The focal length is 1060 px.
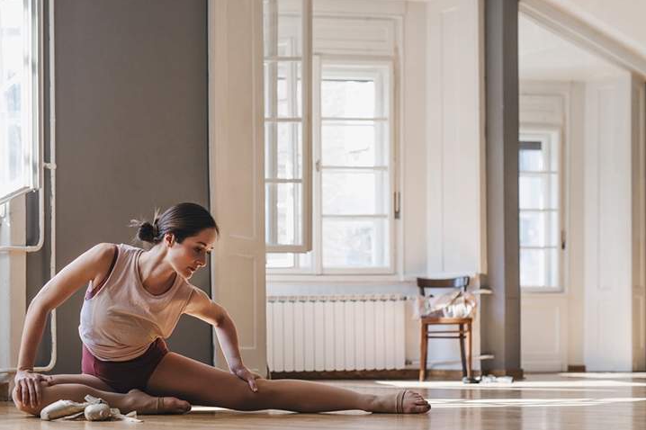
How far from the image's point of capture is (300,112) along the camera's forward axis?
20.6ft

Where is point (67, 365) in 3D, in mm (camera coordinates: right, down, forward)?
(-1113, 657, 4613)

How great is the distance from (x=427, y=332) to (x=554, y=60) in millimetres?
3040

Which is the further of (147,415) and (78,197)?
(78,197)

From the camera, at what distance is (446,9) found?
321 inches

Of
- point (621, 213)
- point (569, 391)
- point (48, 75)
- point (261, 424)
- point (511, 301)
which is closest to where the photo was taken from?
point (261, 424)

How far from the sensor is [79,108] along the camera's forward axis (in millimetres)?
4731

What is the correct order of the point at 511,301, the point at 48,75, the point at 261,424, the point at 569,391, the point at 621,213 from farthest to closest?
the point at 621,213, the point at 511,301, the point at 569,391, the point at 48,75, the point at 261,424

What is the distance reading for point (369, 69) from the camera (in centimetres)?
830

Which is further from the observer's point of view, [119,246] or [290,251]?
[290,251]

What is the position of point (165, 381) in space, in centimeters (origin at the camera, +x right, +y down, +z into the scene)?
(-52, 55, 347)

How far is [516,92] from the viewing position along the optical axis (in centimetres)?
781

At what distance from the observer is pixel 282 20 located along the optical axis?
20.4 feet

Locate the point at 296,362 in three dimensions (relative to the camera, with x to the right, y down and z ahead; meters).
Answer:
(-0.20, 1.11, 7.94)

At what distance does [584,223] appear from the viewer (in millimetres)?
10173

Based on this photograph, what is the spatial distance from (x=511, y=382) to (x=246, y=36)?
3143 mm

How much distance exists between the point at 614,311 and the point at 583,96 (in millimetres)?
2077

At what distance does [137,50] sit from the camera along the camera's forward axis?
4.88m

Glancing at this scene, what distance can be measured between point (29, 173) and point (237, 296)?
1354mm

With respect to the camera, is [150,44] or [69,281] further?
[150,44]

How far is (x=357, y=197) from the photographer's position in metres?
8.23

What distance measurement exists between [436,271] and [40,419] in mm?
5138

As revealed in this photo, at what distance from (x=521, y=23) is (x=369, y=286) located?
8.04 ft
